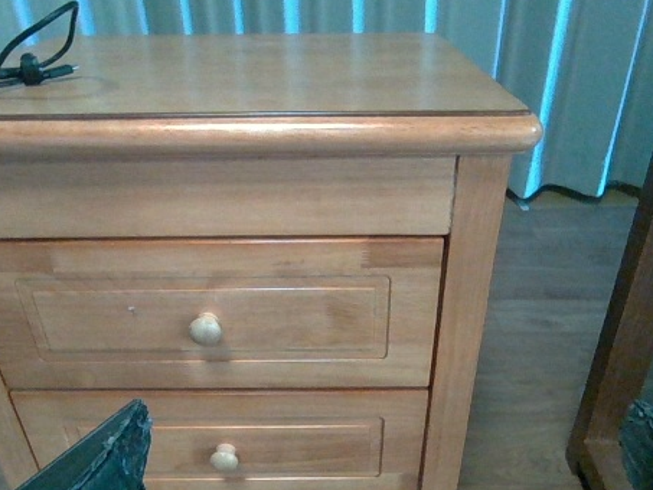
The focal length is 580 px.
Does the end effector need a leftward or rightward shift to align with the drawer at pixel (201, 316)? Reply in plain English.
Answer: With respect to the fingers, the drawer at pixel (201, 316) is located on the left.
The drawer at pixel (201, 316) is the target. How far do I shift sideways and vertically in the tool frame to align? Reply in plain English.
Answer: Aligning the claw with the drawer at pixel (201, 316) in the end effector's frame takes 11.2 cm to the left and 18.6 cm down.
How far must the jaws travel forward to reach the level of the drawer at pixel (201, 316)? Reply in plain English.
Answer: Counting only the direction the gripper points, the drawer at pixel (201, 316) is ahead of the jaw tips by 31.5 cm.
